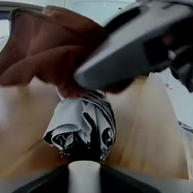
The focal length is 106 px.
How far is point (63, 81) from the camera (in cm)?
10.2
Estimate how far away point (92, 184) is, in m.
0.067
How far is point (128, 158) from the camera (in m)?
0.139
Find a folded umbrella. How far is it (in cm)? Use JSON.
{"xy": [81, 126], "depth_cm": 8.3}
